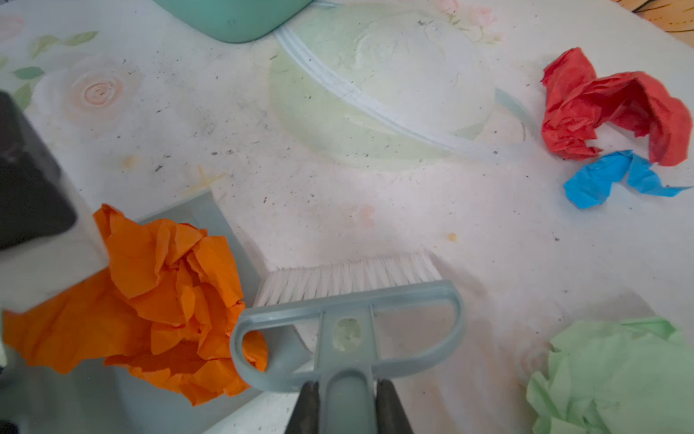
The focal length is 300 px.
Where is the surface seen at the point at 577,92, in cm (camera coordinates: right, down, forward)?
(14.9, -7.5, 19.5)

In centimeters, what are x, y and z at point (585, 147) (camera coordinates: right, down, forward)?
(16.6, -4.5, 20.9)

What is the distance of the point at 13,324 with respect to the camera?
111 millimetres

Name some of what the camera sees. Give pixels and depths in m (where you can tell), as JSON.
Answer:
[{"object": "red scrap", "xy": [614, 107], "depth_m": 0.206}, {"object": "dustpan", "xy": [105, 426]}, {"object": "table", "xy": [391, 204], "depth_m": 0.210}, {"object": "orange wad", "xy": [160, 302], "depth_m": 0.141}, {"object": "brush", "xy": [347, 311]}]

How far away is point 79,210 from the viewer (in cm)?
9.0

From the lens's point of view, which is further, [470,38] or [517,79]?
[470,38]

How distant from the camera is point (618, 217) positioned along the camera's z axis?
0.21 meters

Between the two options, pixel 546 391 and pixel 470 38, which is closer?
pixel 546 391

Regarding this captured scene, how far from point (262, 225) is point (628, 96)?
254 mm

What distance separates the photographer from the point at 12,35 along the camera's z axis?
0.29 meters

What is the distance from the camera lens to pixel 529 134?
23.7 cm

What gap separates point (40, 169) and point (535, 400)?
209mm

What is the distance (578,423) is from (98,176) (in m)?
0.33

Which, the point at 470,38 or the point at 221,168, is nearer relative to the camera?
the point at 221,168

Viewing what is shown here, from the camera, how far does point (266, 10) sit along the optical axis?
0.27 metres

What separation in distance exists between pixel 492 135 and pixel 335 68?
144 mm

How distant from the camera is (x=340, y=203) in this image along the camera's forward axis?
0.21 meters

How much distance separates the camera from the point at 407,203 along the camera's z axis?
211mm
